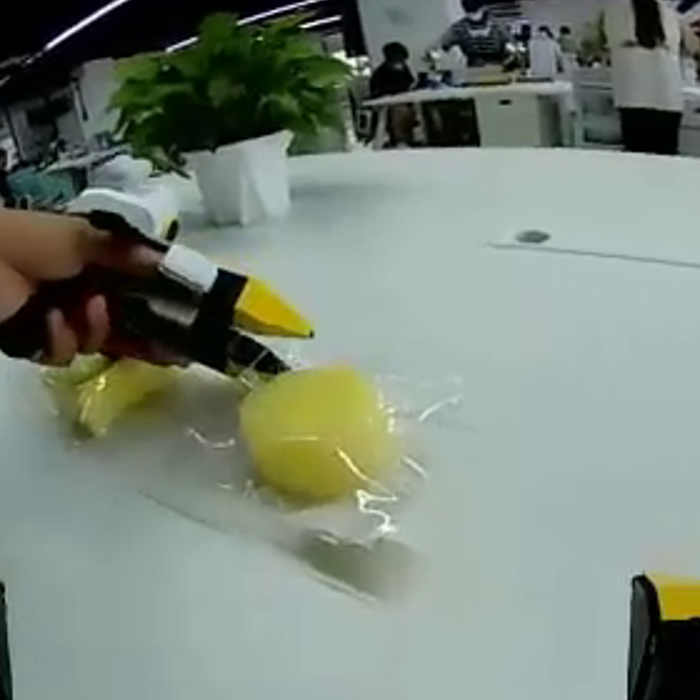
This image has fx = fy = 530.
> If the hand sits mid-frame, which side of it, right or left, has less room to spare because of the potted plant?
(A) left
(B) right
A
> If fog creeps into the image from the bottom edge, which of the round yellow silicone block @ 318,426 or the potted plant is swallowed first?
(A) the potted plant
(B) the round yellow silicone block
B
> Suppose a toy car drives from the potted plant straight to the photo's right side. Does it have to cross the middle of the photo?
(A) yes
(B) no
A
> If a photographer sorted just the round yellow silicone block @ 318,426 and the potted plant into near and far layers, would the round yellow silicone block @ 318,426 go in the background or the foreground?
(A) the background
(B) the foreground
B
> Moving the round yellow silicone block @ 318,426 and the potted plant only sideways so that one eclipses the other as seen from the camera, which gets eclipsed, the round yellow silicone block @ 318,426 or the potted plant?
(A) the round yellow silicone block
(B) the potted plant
B
